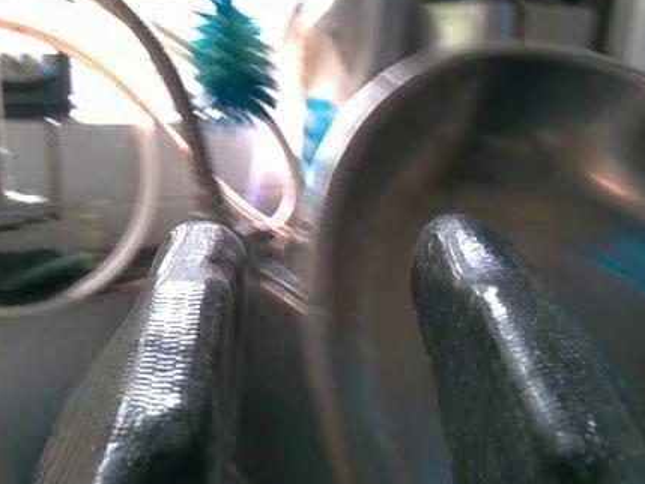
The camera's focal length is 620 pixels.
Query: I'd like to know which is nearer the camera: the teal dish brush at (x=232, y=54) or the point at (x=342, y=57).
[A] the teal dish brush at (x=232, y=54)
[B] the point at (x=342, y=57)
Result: A
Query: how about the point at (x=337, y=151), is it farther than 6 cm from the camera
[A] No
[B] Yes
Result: B
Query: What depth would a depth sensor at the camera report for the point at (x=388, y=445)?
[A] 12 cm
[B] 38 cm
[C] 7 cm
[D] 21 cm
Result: A
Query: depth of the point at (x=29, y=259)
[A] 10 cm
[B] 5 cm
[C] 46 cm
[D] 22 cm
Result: C
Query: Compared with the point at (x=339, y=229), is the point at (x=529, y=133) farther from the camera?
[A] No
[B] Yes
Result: B
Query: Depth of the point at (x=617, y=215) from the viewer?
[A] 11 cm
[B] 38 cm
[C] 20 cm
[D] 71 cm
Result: C
